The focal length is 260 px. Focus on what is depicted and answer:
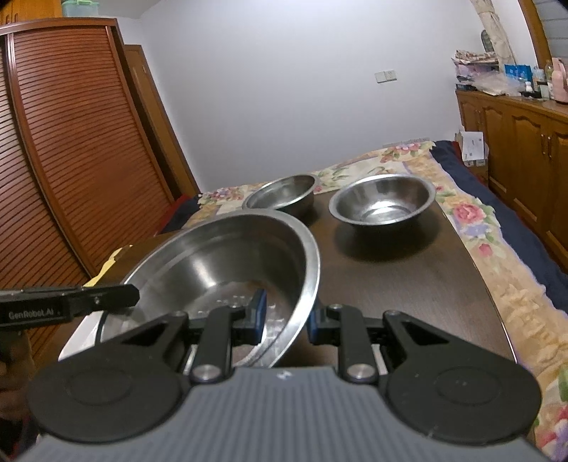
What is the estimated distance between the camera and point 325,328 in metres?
0.09

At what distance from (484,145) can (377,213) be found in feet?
5.65

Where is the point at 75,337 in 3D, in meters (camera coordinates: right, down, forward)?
(-0.300, 0.149, 0.259)

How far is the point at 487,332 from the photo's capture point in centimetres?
13.9

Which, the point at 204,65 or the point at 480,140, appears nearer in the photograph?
the point at 480,140

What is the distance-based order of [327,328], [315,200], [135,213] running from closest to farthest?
[327,328]
[315,200]
[135,213]

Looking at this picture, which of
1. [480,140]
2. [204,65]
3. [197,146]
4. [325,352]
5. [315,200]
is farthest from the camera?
[197,146]

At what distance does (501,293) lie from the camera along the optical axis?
1.286ft

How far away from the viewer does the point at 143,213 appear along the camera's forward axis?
1.20m

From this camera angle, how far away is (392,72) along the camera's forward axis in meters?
1.62

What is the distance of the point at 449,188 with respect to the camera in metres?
0.81

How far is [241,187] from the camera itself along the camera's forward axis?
1577mm

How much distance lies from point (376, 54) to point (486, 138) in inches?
40.05

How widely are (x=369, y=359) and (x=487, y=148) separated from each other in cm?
195.3

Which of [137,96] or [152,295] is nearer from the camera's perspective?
[152,295]

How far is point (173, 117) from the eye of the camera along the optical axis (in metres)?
2.15

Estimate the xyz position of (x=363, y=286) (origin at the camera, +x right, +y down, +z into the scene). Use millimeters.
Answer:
(71, 50, 233)

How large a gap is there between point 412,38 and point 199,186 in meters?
2.36

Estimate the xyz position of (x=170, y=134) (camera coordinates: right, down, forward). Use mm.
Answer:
(-1085, -922, 2157)

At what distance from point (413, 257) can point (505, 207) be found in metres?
0.71

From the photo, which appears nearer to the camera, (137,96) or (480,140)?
(137,96)

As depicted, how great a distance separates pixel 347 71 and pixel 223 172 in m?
1.43

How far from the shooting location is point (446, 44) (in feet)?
4.42
